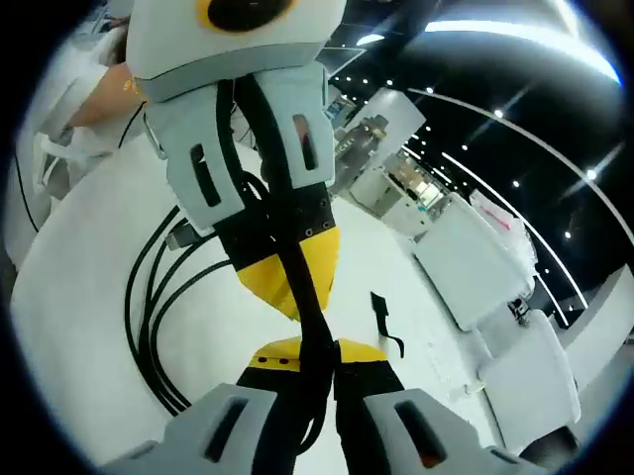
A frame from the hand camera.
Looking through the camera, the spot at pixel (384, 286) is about 0.41m away.
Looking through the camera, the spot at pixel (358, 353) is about 0.09m away.
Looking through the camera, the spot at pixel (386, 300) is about 0.37m away.
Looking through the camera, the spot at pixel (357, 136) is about 0.37m away.
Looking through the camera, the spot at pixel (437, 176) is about 4.74m away.
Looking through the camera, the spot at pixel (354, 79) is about 4.30m away.
